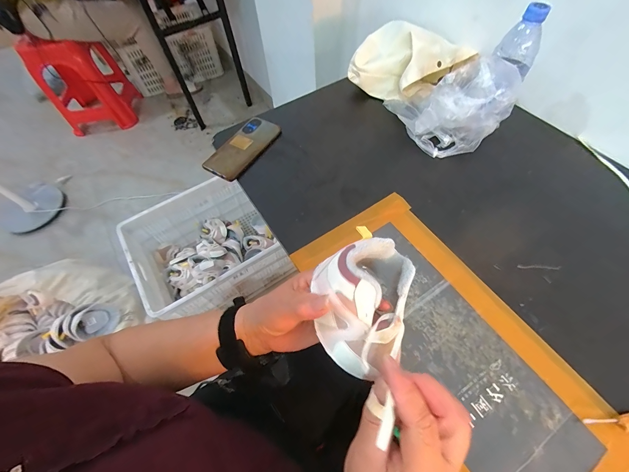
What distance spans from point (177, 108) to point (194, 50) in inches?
15.76

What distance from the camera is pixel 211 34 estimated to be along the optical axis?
68.54 inches

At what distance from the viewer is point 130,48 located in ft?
5.437

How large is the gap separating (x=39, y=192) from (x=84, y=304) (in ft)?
3.336

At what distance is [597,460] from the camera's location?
0.954ft

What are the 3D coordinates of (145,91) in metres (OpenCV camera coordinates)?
(-1.141, -0.978, 1.862)

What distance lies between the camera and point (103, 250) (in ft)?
4.514

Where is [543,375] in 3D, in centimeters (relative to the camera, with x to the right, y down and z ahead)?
(28.0, 17.0, 33.6)

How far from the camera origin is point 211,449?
0.243m

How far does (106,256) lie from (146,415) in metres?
1.442

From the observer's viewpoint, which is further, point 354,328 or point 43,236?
point 43,236

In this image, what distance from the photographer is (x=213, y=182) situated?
1.099 meters

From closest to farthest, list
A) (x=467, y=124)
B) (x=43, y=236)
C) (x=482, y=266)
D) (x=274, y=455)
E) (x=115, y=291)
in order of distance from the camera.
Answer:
1. (x=274, y=455)
2. (x=482, y=266)
3. (x=467, y=124)
4. (x=115, y=291)
5. (x=43, y=236)

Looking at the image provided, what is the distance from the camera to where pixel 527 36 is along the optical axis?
43.9 centimetres

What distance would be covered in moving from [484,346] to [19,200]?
206.2 centimetres

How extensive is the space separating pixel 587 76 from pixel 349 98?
16.88 inches

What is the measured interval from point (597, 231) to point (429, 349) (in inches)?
13.60

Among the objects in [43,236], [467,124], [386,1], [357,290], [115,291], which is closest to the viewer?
[357,290]

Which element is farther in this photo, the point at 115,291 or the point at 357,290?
the point at 115,291

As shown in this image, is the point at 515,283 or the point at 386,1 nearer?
the point at 515,283

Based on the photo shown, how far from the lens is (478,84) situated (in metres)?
0.423

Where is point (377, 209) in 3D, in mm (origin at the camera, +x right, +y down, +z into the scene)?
(109, -46, 472)

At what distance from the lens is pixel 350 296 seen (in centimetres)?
23.6
